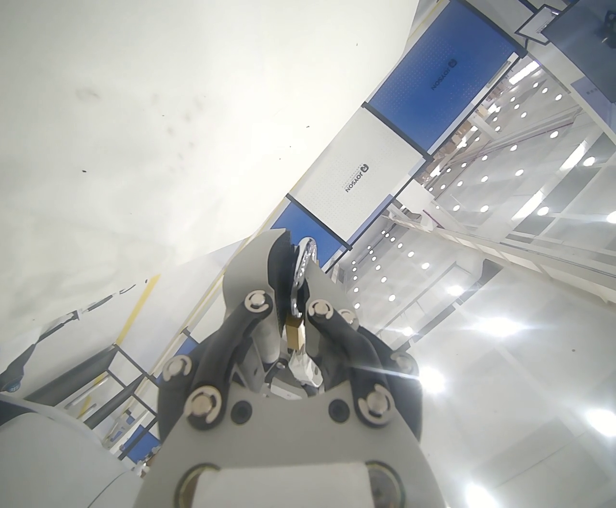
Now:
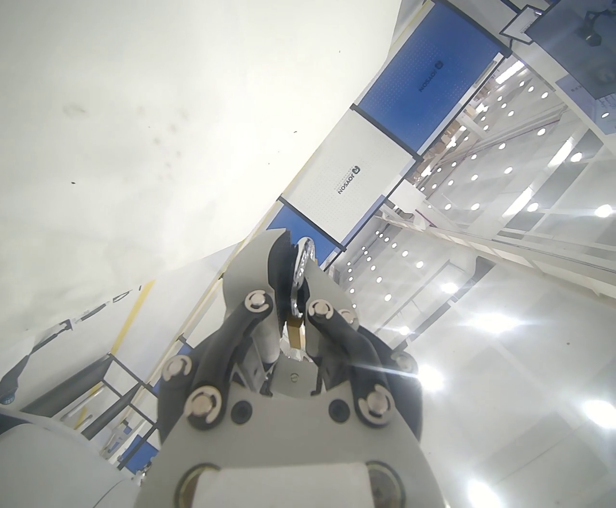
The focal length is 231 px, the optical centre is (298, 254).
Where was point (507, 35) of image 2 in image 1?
[523, 34]
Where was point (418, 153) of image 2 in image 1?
[429, 152]
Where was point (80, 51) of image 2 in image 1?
[93, 35]
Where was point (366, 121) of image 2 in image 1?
[377, 119]
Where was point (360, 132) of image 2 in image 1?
[370, 129]
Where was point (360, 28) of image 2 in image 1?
[377, 22]
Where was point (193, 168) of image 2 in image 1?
[204, 161]
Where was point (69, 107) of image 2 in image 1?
[80, 94]
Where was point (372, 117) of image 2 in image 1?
[383, 115]
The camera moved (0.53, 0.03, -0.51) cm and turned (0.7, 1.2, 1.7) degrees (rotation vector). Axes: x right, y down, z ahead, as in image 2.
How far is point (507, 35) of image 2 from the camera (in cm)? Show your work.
Same point in image 1: (523, 34)
Lens distortion: too large to triangulate
Estimated depth ≈ 177.6 cm
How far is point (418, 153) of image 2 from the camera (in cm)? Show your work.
Same point in image 1: (429, 152)
Lens distortion: small
Without the rotation = (429, 152) rotated by (-0.7, -1.2, -1.7) degrees = (419, 153)
Parallax in x = 419 - 418 = 1 px, too small to triangulate
Estimated depth ≈ 275.2 cm
